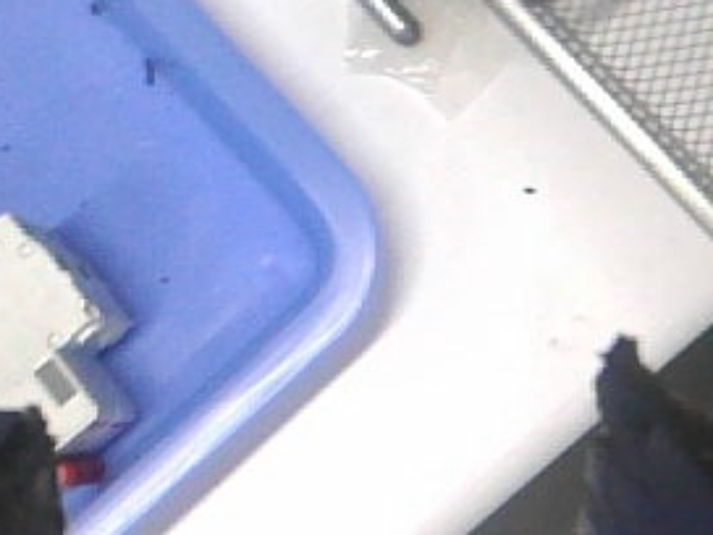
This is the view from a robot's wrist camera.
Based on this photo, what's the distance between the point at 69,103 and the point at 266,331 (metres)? 0.101 metres.
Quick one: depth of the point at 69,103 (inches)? 16.4 inches.
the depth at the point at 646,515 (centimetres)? 10.8 centimetres.
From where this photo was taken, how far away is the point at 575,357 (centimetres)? 38.5 centimetres.
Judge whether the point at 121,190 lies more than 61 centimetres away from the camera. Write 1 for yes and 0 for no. 0
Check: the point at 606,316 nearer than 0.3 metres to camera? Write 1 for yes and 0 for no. 0
